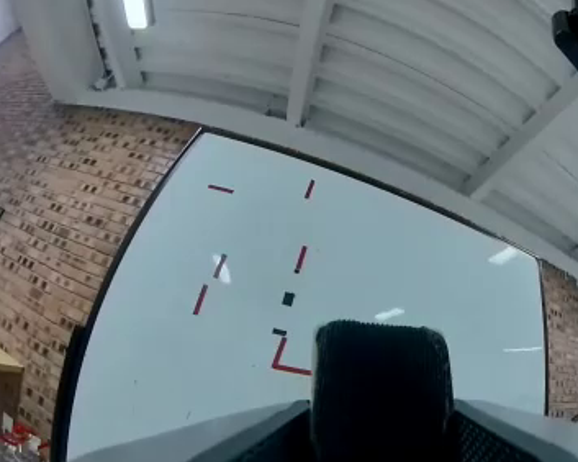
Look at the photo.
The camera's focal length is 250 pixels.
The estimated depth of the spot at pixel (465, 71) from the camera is 122 cm.
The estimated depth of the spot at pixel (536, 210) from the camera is 163 cm.
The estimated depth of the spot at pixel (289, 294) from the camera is 51 cm.
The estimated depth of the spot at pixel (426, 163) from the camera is 190 cm.
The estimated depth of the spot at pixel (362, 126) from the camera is 190 cm.
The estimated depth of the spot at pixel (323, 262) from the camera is 55 cm.
